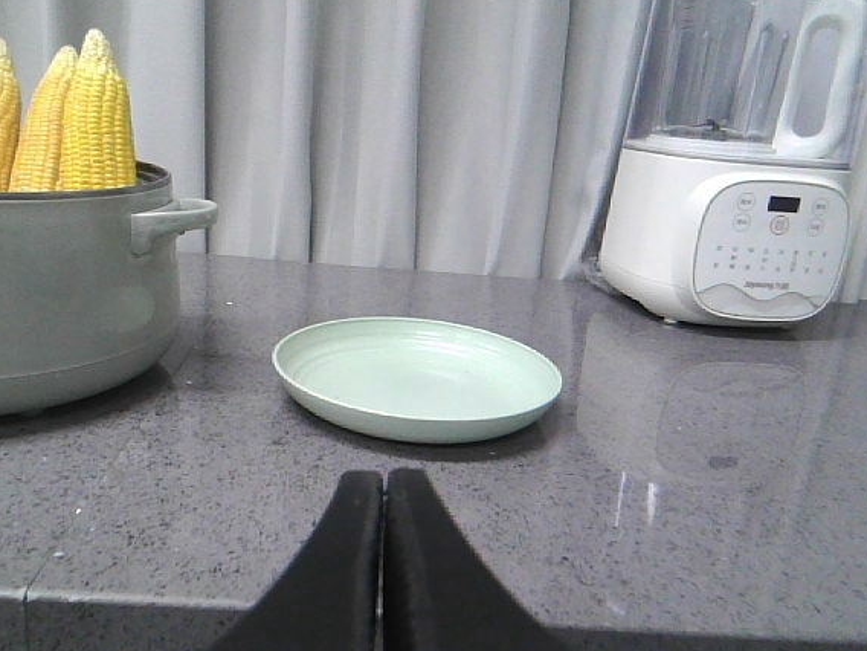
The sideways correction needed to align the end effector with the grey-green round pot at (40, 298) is 18.5 cm to the left.
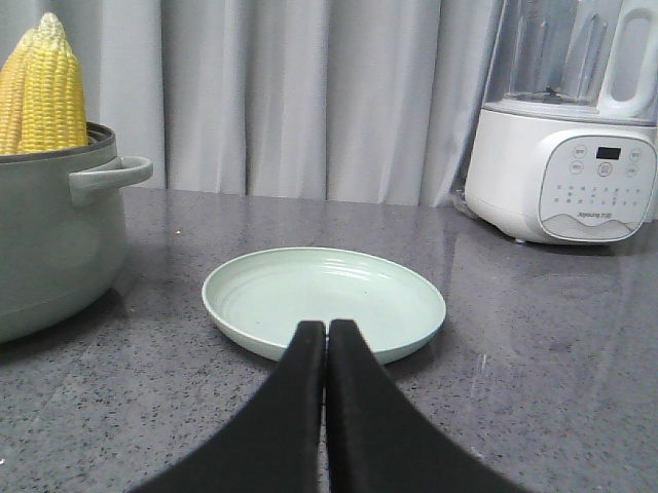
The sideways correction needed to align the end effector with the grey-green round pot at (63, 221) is 17.6 cm to the left.
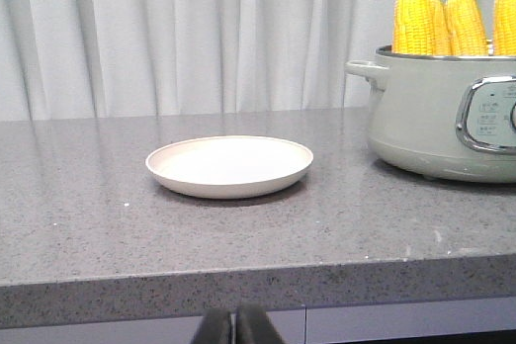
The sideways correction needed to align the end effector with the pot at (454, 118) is 22.8 cm to the right.
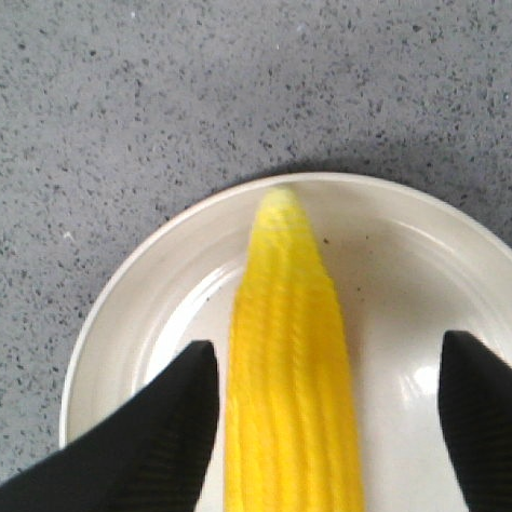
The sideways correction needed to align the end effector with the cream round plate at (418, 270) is 3.7 cm to the right.
